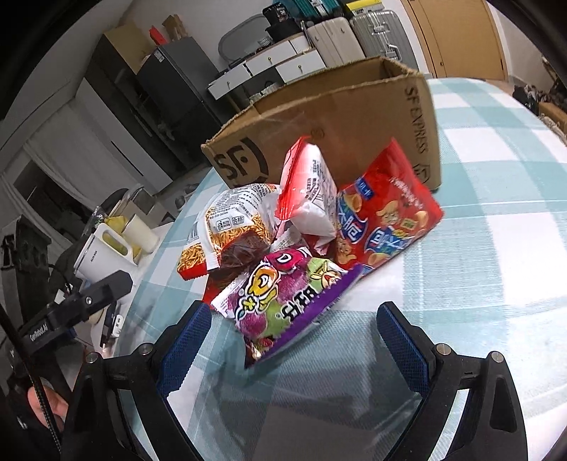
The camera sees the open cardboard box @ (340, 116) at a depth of 0.141 m.
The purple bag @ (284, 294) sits 0.125 m from the camera.
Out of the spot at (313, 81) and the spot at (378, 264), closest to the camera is the spot at (378, 264).
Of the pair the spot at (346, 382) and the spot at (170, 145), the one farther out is the spot at (170, 145).
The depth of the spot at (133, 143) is 2.255 m.
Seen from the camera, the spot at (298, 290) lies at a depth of 0.122 m.
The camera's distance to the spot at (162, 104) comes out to 1.679 m.
